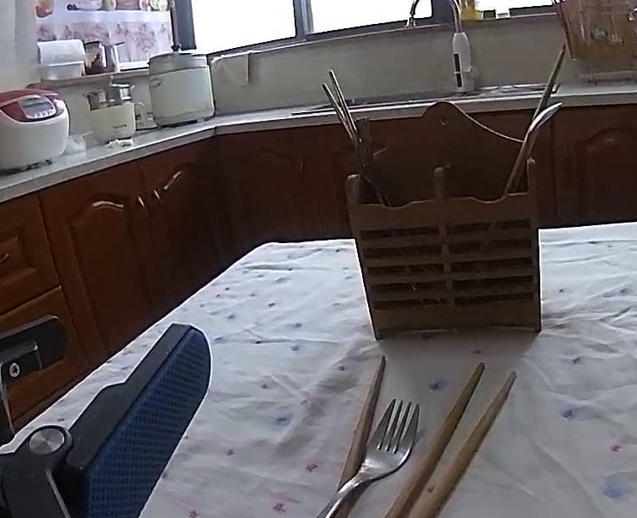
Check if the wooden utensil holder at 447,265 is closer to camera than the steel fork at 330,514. no
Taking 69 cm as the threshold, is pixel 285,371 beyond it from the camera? no
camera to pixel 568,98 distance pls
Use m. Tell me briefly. In this image, the depth of pixel 568,98 is roughly 1.078 m.
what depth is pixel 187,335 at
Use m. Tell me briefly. The distance from the camera to pixel 187,335 is 0.104 m.
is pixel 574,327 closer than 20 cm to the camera no
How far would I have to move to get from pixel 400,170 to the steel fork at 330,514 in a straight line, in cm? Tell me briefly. Pixel 400,170 and the steel fork at 330,514 sit about 27.0 cm from each other.
